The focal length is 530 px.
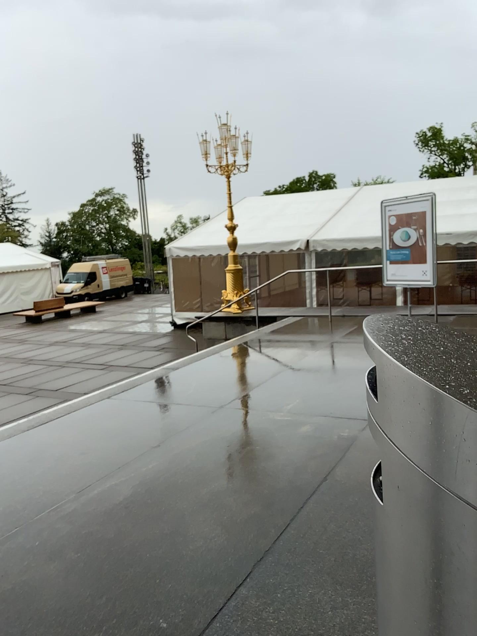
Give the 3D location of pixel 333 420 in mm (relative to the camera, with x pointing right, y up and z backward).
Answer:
(748, -830, -4254)

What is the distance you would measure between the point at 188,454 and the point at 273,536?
121 cm

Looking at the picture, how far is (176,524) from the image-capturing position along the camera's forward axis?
2816mm

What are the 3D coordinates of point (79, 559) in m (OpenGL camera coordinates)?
(-0.77, -1.17, -2.56)

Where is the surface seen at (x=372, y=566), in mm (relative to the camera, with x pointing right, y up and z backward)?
(579, -1088, -2311)

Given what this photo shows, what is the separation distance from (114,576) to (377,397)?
200cm

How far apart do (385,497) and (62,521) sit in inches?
96.3

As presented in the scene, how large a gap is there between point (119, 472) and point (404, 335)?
2.92 m

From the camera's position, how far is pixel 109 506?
305cm

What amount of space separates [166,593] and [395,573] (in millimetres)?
1677

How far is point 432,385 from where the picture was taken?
78cm

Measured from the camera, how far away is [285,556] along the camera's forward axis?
96.7 inches

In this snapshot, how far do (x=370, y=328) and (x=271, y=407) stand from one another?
12.1ft

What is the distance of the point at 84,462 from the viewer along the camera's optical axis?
12.1 ft

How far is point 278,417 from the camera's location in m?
4.34

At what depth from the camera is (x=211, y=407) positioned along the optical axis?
4.72 meters

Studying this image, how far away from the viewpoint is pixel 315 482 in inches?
125

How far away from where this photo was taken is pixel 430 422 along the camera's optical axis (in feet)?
2.53
